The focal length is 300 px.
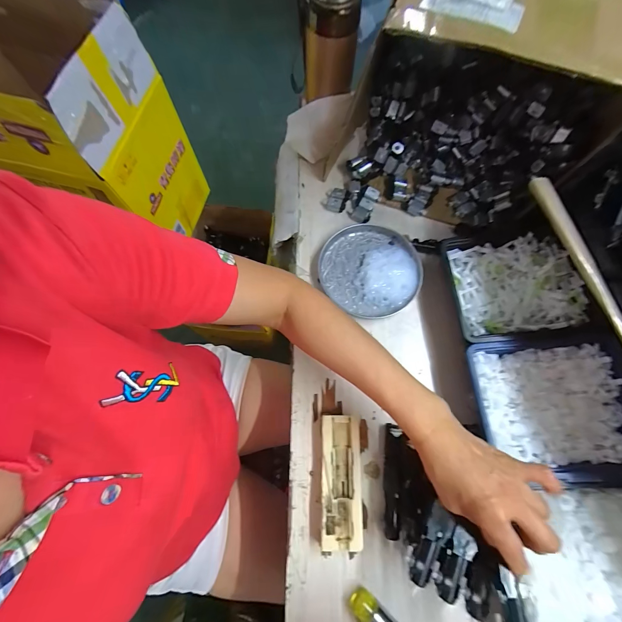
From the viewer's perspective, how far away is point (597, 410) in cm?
33.2

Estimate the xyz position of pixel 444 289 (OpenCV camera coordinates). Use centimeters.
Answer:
(19.0, -3.1, 42.7)

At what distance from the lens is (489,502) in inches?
9.19

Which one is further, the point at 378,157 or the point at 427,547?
the point at 378,157

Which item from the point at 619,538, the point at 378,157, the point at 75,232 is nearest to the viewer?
the point at 75,232

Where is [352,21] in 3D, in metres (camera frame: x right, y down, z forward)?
(0.050, -0.349, 0.361)

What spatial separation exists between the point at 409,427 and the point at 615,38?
38.7 cm

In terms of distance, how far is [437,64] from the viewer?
1.404 ft

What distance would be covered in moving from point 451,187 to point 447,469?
16.21 inches

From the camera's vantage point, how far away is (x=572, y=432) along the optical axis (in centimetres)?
32.6

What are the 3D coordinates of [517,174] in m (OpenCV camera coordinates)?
(0.305, -0.202, 0.442)

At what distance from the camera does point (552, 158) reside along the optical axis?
413 millimetres

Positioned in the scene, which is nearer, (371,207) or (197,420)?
(197,420)

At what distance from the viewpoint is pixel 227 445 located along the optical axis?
0.440 metres

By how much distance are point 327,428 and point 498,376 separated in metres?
0.213

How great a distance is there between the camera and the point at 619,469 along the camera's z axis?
0.307 m

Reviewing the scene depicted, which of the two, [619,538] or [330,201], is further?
[330,201]

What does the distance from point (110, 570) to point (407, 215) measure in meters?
0.522

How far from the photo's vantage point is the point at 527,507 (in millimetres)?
235

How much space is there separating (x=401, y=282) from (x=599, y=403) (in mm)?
256

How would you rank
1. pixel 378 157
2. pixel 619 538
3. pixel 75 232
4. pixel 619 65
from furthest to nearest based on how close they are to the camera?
pixel 378 157, pixel 619 538, pixel 619 65, pixel 75 232

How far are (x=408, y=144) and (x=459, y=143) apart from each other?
0.078 metres

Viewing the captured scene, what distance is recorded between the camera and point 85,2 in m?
0.428
